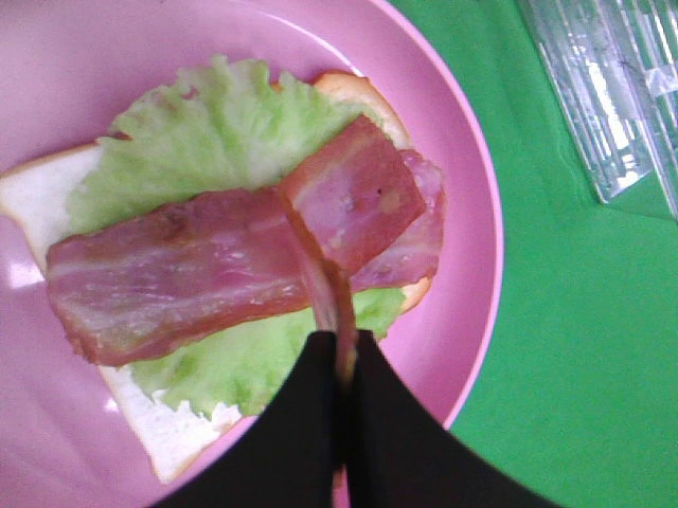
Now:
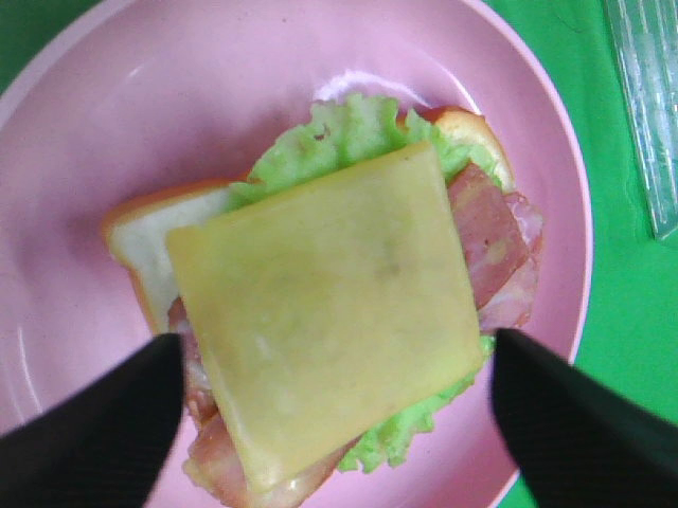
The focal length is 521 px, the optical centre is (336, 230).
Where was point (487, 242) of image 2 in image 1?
[380, 191]
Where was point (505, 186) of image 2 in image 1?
[399, 143]
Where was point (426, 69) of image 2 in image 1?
[311, 38]
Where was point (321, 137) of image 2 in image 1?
[189, 96]
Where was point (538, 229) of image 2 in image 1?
[438, 184]
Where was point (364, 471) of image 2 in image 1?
hidden
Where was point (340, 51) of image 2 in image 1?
[223, 26]
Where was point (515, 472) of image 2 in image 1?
hidden
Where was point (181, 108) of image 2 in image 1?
[70, 83]
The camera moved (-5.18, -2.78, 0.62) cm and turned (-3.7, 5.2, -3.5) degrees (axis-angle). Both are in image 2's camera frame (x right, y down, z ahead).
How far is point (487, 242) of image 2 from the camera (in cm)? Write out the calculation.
Same point in image 1: (380, 191)
Lens distortion: small
With the camera's turn undone = (380, 191) rotated by (3.7, -5.2, 3.5) degrees = (336, 158)
Disparity in x = 336 - 487 = -151 px
Pixels from centre = 336 - 336 = 0 px
Depth = (focal length * move right - pixels from centre * move ahead) / disparity = (521 * (-5.18) - 0 * 0.62) / (-151) = (-2698.78 - 0) / (-151) = -2698.78 / (-151) = 17.9 cm
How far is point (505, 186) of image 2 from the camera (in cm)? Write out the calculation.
Same point in image 1: (399, 143)
Lens distortion: small
With the camera's turn undone = (399, 143) rotated by (3.7, -5.2, 3.5) degrees = (358, 111)
Disparity in x = 358 - 505 = -147 px
Pixels from centre = 358 - 336 = 22 px
Depth = (focal length * move right - pixels from centre * move ahead) / disparity = (521 * (-5.18) - 22 * 0.62) / (-147) = (-2698.78 - 13.64) / (-147) = -2712.42 / (-147) = 18.5 cm
